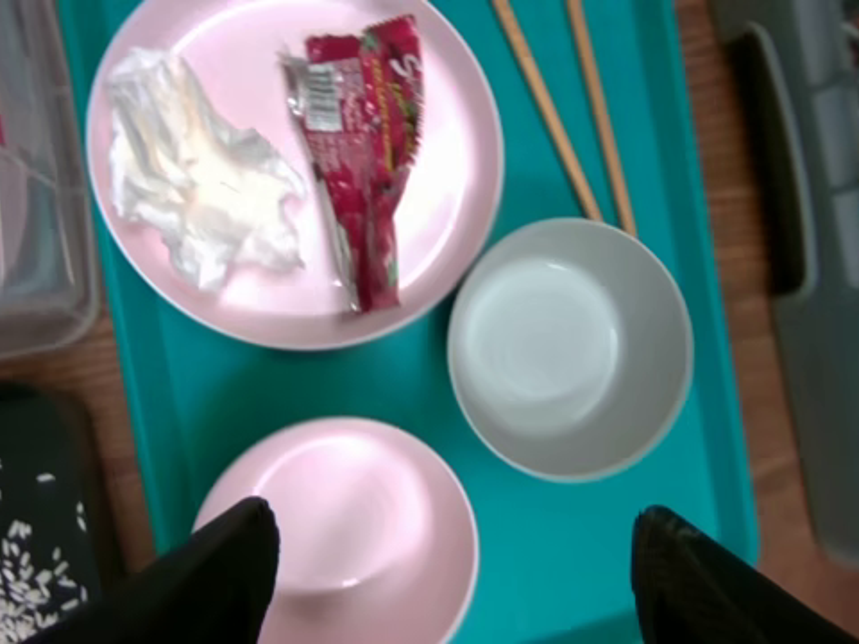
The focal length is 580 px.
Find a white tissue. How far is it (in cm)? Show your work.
Pixel: (203, 179)
Edges: (109, 96), (287, 269)
Apparent size = √((287 − 109)² + (269 − 96)²) = 248 px
Physical size ≈ 10.6 cm
Distance = focal length × physical size ÷ apparent size = 580 × 10.6 ÷ 248 = 24.8 cm
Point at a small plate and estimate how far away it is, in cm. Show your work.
Pixel: (283, 312)
Edges: (92, 174), (501, 174)
Apparent size = 501 − 92 = 409 px
Physical size ≈ 18.3 cm
Distance = focal length × physical size ÷ apparent size = 580 × 18.3 ÷ 409 = 26.0 cm
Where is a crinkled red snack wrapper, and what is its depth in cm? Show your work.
Pixel: (362, 77)
Edges: (313, 159), (410, 165)
Apparent size = √((410 − 313)² + (165 − 159)²) = 97 px
Physical size ≈ 4.6 cm
Distance = focal length × physical size ÷ apparent size = 580 × 4.6 ÷ 97 = 27.5 cm
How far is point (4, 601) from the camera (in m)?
0.255
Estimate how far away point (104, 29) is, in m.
0.268
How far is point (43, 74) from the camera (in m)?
0.235
